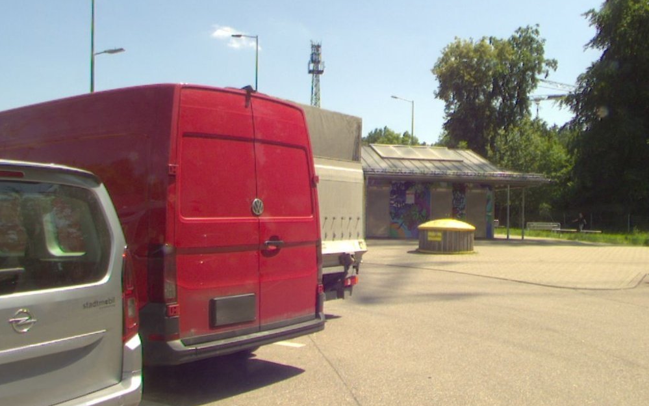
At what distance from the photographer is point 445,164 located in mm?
30056

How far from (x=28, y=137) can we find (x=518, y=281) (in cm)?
1066

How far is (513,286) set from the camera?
13096mm

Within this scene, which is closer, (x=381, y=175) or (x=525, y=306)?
(x=525, y=306)

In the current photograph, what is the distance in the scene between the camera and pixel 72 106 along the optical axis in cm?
595

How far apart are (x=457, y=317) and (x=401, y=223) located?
2010 cm

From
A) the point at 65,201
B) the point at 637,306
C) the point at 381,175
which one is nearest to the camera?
the point at 65,201

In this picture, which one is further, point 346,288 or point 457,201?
point 457,201

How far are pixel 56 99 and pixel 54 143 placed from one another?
0.43 meters

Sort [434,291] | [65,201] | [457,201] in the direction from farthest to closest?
[457,201] > [434,291] > [65,201]

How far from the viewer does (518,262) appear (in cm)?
1807

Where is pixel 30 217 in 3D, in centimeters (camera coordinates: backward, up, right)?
(-430, -9, -192)

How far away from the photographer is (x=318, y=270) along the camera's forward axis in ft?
20.5

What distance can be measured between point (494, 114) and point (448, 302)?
5476 cm

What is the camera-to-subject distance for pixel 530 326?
843cm

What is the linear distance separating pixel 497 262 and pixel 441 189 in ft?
38.1

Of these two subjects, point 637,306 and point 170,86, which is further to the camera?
point 637,306

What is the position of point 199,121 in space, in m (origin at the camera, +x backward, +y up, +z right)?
(-5.20, 0.63, -0.99)

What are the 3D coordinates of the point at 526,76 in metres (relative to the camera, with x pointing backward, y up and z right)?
(-62.31, 12.06, 20.13)

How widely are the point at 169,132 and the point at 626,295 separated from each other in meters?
9.75

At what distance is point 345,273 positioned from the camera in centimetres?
910

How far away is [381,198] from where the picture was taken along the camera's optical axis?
29.2 m

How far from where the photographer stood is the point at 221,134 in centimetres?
534
